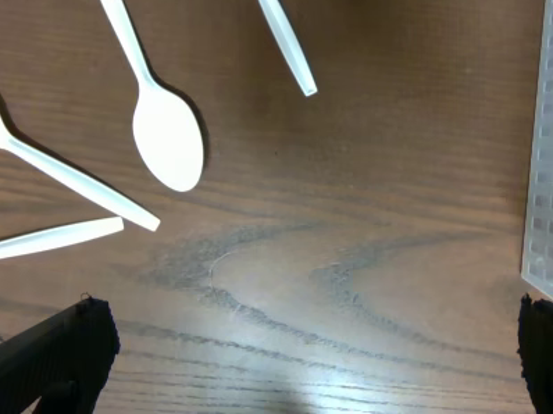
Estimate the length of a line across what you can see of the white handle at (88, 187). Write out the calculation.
Real size: about 10.3 cm
Endpoints: (8, 141), (156, 226)
Size in pixels = sqrt((156 - 8)^2 + (226 - 141)^2) = 171 px
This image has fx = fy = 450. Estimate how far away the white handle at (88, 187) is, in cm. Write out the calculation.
Distance from the camera = focal length * real size / size in pixels = 450 * 10.3 / 171 = 27.1 cm
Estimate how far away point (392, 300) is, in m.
0.279
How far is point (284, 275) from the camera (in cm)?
27.8
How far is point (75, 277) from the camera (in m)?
0.274
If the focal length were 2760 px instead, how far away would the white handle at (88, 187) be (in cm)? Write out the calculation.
Distance from the camera = focal length * real size / size in pixels = 2760 * 10.3 / 171 = 166.2 cm
